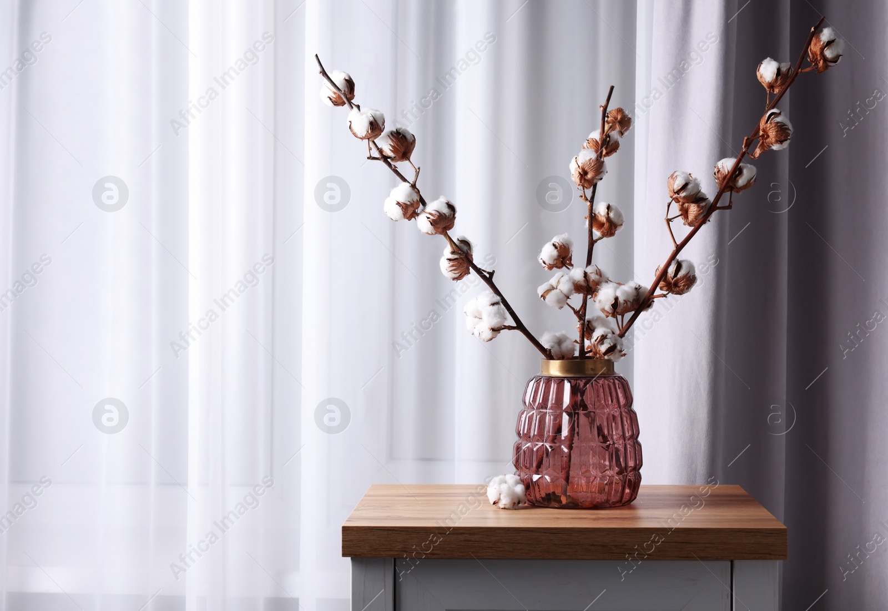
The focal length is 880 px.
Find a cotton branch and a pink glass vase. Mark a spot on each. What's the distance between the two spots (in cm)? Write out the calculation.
Cotton branch: at (720, 190), depth ≈ 111.1 cm
Pink glass vase: at (579, 436), depth ≈ 109.9 cm
Difference in the image plane ≈ 35.6 cm
Depth difference = 111.1 − 109.9 = 1.2 cm
Total distance = √(difference in the image plane² + depth difference²) = √(35.6² + 1.2²) = 35.6 cm
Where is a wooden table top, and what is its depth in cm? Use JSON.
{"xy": [562, 530], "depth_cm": 101.6}
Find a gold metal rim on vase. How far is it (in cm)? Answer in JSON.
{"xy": [576, 368], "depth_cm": 110.5}
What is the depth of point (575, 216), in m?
1.490
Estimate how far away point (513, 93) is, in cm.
149.9
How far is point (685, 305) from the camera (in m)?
1.375
